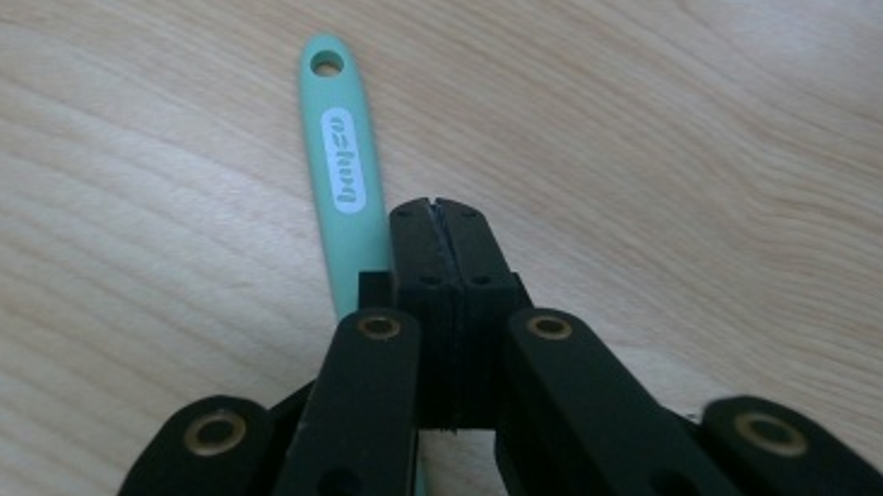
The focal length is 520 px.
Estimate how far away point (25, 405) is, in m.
0.10
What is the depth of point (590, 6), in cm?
13.7
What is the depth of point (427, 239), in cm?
8.9
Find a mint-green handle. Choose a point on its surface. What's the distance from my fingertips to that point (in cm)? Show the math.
Where the fingertips would meet: at (427, 249), depth ≈ 11.2 cm
Mint-green handle: at (333, 97), depth ≈ 11.7 cm
Ahead = object depth − fingertip depth = 11.7 − 11.2 = 0.5 cm
Right of the fingertips ≈ -2.1 cm
Down from the fingertips ≈ -3.4 cm
Total distance = √(ahead² + right² + down²) = √(0.5² + (-2.1)² + (-3.4)²) = 4.0 cm
